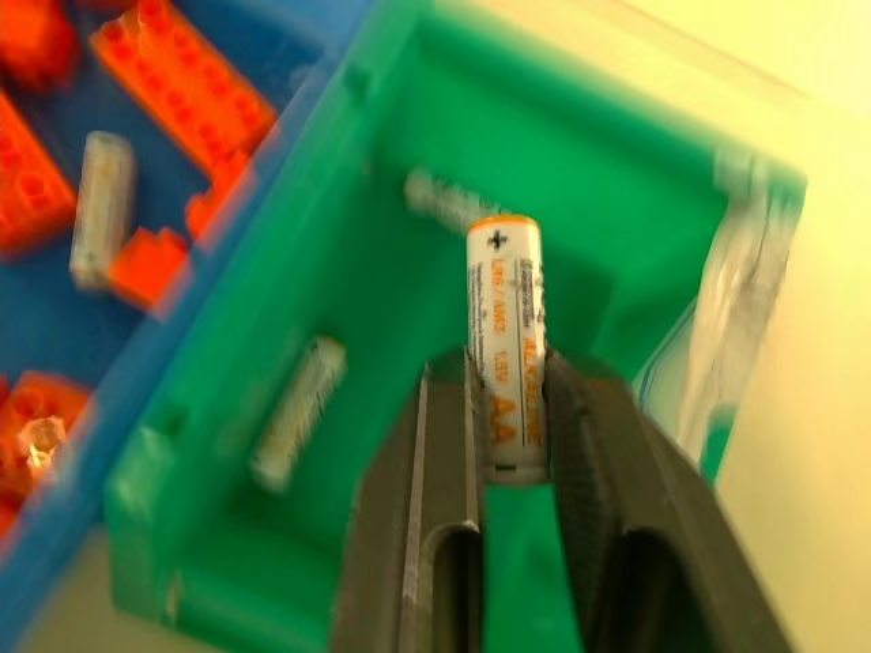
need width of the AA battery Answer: roughly 13 mm
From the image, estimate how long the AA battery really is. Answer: roughly 48 mm
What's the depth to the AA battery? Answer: roughly 90 mm
